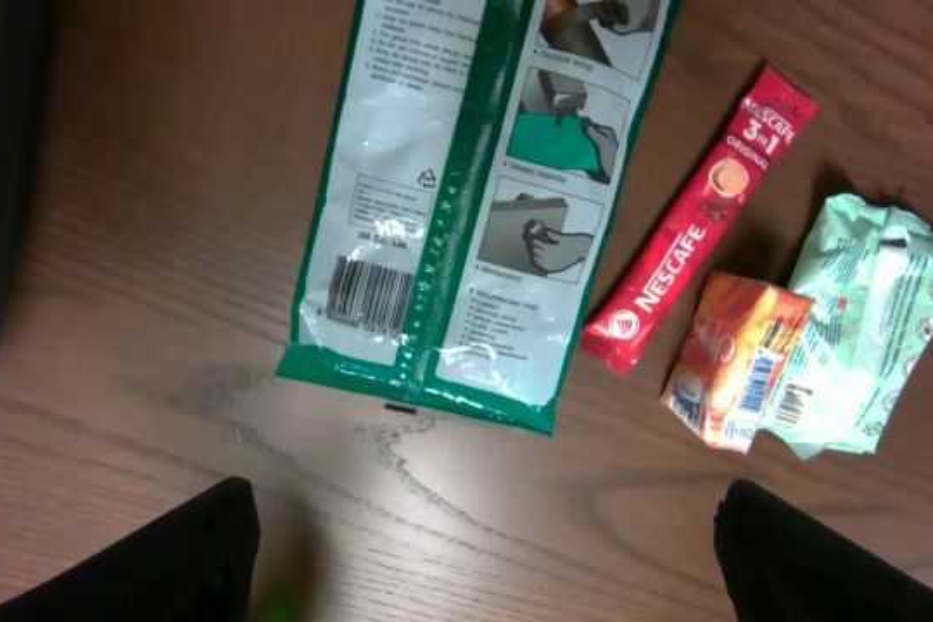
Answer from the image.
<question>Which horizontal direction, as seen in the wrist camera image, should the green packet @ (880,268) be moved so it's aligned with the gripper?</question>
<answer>Left</answer>
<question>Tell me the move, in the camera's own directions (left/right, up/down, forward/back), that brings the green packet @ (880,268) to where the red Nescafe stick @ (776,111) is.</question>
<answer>Left by 2.1 in, up by 2.8 in and back by 0.2 in</answer>
